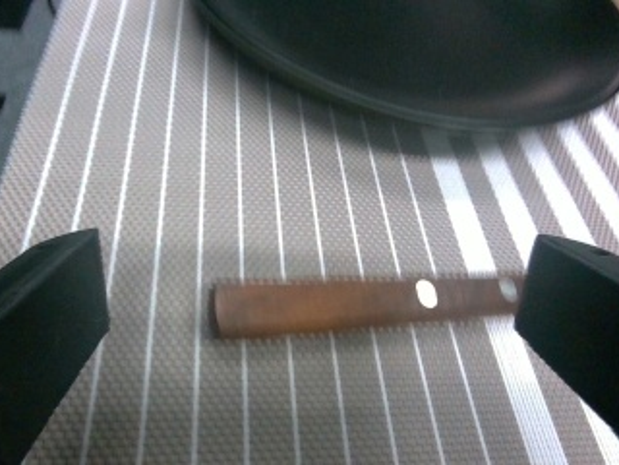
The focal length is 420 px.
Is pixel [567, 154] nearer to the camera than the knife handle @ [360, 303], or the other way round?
knife handle @ [360, 303]
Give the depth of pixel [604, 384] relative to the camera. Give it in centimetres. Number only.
7.4
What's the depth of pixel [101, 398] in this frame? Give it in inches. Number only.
3.9
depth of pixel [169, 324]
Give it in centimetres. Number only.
11.3
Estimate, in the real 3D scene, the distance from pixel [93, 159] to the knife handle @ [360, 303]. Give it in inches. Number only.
3.9
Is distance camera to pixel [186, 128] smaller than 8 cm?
Nope.
